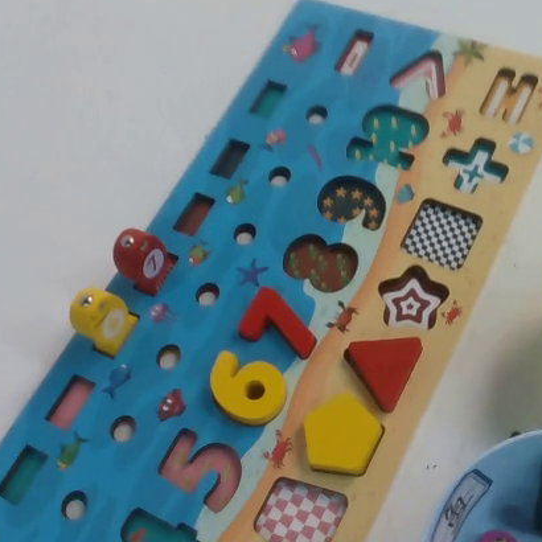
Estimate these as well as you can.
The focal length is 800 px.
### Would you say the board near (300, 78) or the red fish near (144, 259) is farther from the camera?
board

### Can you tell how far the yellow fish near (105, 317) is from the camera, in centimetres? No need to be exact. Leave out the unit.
38

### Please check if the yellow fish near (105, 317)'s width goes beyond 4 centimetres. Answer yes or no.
No.

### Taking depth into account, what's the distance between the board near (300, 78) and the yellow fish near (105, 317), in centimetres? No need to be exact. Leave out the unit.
19

